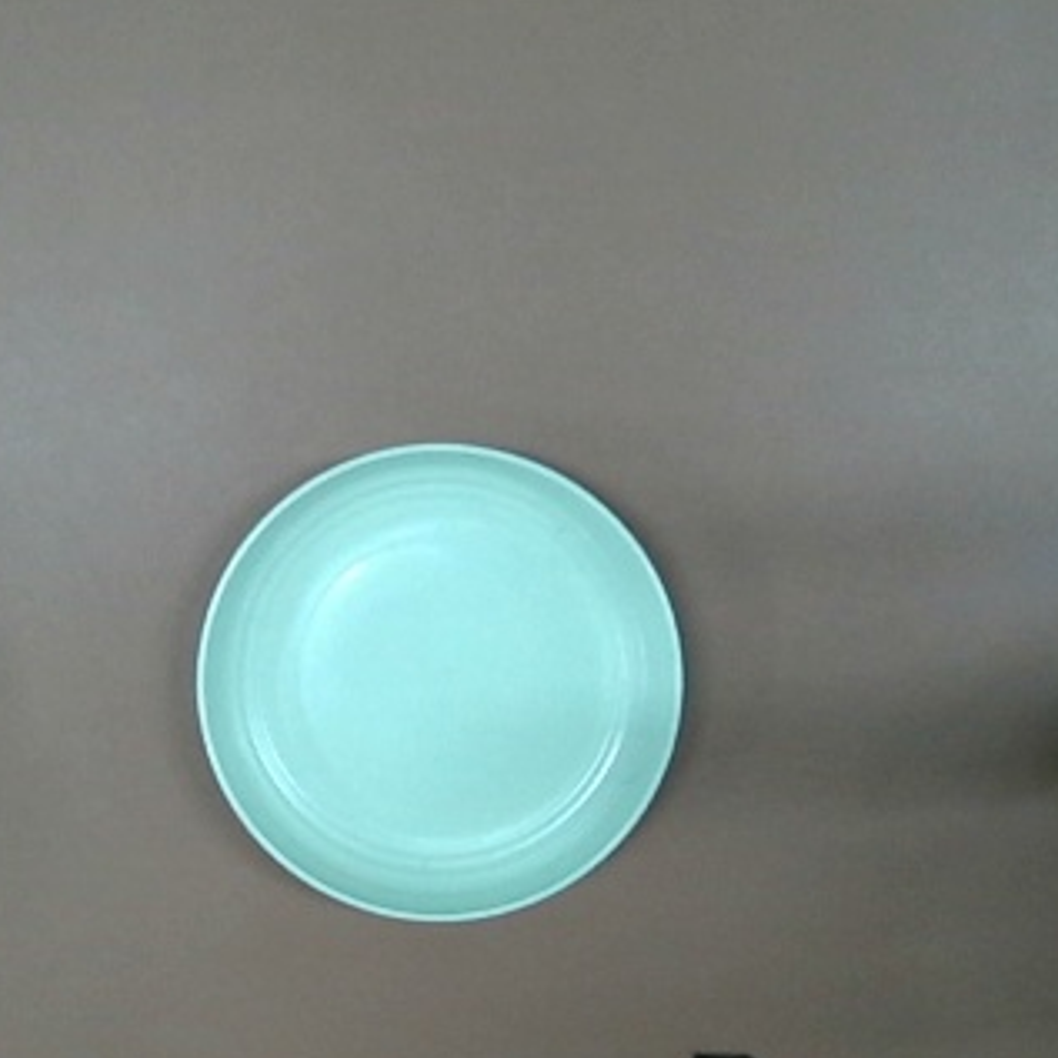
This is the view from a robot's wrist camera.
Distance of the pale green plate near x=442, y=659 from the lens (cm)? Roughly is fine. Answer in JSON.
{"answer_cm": 55}
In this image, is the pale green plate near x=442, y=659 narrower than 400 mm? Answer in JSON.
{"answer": true}
